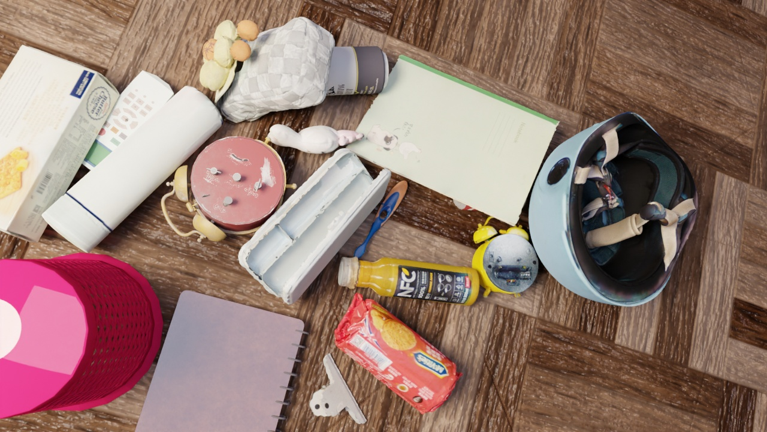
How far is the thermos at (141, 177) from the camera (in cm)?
66.5
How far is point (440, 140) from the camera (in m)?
0.769
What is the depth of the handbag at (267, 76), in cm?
67.6
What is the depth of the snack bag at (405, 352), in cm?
70.8
